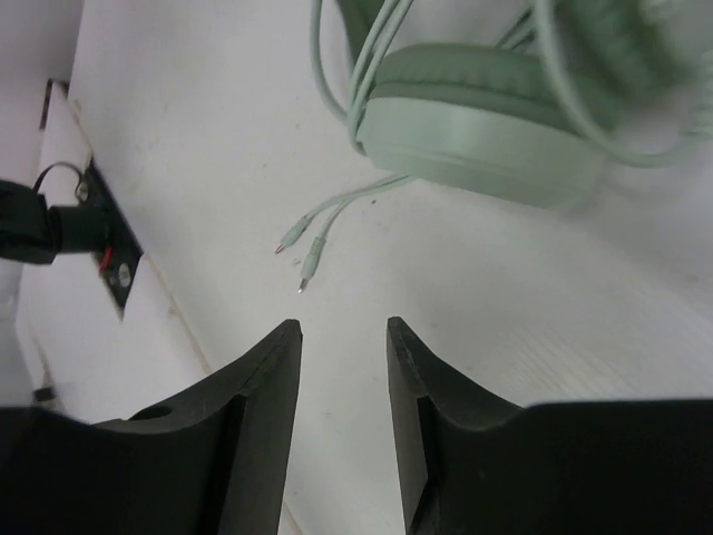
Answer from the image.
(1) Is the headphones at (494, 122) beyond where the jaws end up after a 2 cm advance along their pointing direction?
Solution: yep
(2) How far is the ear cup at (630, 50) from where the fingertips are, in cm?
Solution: 12.3
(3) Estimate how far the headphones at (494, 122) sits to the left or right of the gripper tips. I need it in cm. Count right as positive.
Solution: 5.0
